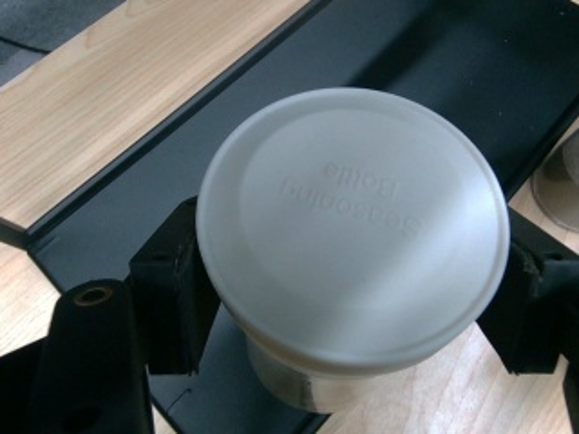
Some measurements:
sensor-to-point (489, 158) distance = 10.7 inches
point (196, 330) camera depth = 3.3 inches
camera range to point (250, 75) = 12.2 inches
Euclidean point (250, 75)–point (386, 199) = 10.2 inches
